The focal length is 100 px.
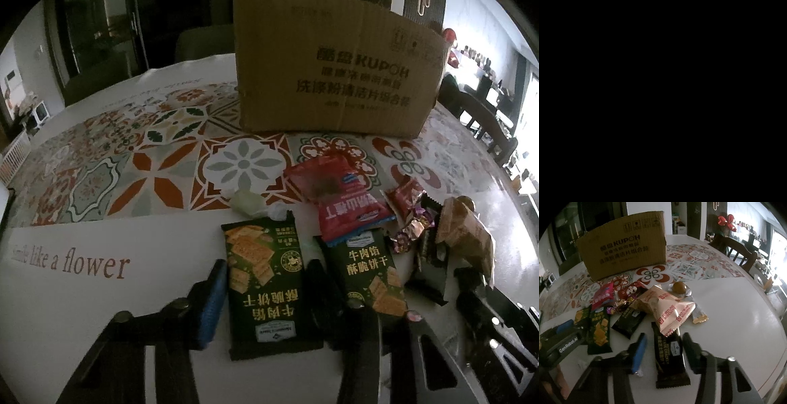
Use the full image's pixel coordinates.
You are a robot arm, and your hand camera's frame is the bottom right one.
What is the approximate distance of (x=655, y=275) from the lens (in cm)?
21.8

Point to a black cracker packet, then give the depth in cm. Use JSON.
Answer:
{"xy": [669, 351], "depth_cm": 10.7}

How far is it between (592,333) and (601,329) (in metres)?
0.022

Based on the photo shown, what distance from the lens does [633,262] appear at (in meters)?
0.221

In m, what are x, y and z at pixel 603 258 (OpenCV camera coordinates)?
(-0.157, -0.130, 0.183)

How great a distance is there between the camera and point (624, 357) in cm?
6.9

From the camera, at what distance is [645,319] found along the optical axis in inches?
5.73

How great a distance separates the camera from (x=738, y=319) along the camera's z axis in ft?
0.444

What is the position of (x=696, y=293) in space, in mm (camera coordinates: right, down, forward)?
(61, -31, 176)

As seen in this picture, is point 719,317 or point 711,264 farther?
point 711,264

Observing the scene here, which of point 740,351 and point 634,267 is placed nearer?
point 740,351

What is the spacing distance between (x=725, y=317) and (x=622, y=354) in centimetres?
16.0

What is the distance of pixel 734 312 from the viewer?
146mm

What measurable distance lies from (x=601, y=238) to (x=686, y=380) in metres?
0.308

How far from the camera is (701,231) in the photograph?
182.3cm

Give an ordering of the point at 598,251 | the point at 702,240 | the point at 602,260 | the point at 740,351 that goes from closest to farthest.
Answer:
the point at 740,351, the point at 598,251, the point at 602,260, the point at 702,240

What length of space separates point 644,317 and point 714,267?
241mm

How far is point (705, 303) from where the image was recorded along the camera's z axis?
16.0 centimetres
